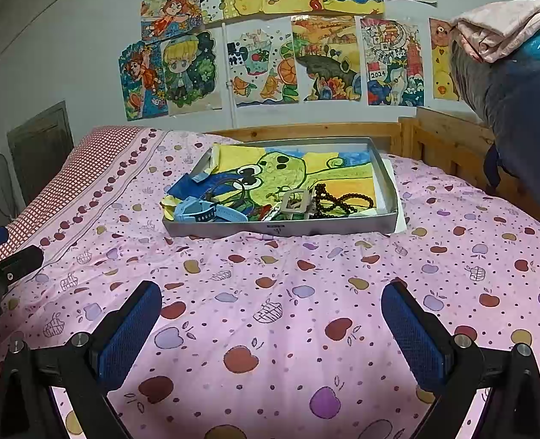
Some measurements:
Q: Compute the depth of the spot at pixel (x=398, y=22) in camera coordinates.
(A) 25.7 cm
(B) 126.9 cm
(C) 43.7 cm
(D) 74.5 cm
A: D
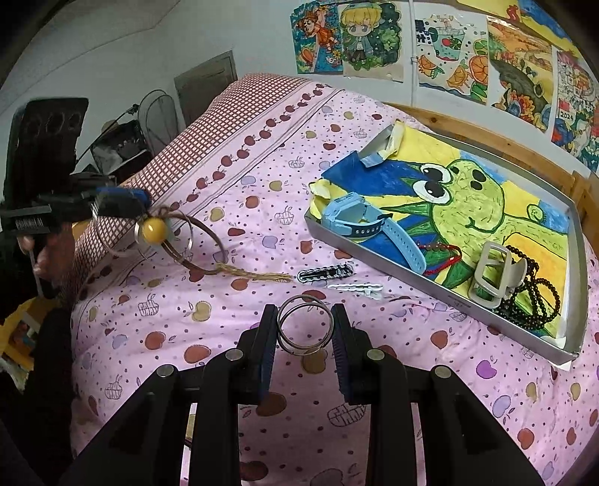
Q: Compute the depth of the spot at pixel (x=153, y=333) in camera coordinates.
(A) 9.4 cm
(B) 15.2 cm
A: B
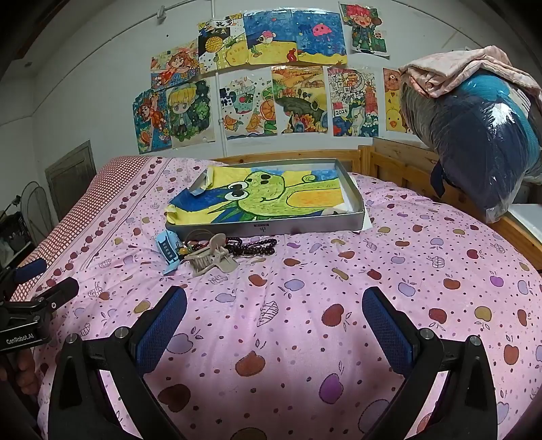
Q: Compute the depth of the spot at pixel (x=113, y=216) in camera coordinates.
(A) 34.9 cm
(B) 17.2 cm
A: A
